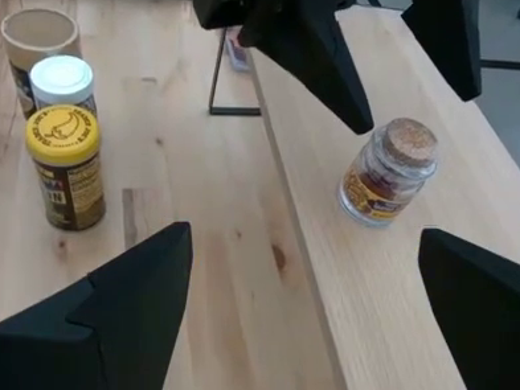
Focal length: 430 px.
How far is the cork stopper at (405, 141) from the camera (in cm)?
23.1
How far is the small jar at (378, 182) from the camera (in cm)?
24.7
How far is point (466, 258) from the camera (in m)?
0.086
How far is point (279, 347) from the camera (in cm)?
35.1
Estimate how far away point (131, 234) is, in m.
0.380
